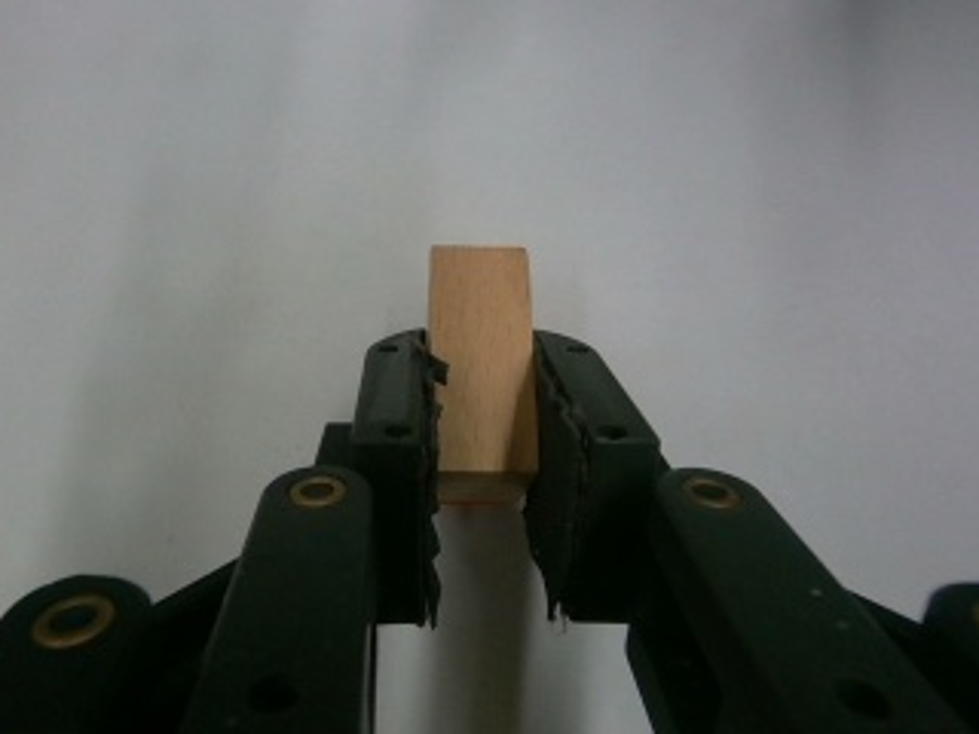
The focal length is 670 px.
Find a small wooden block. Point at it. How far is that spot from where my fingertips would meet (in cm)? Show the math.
Where the fingertips would meet: at (469, 411), depth ≈ 11.4 cm
Small wooden block: at (478, 365), depth ≈ 8.2 cm
Forward = object depth − fingertip depth = 8.2 − 11.4 = -3.2 cm
Right of the fingertips ≈ -0.2 cm
Down from the fingertips ≈ -0.8 cm
Distance = √(forward² + right² + down²) = √((-3.2)² + (-0.2)² + (-0.8)²) = 3.3 cm
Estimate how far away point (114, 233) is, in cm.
14.1
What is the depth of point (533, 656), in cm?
10.7
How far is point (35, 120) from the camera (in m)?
0.154
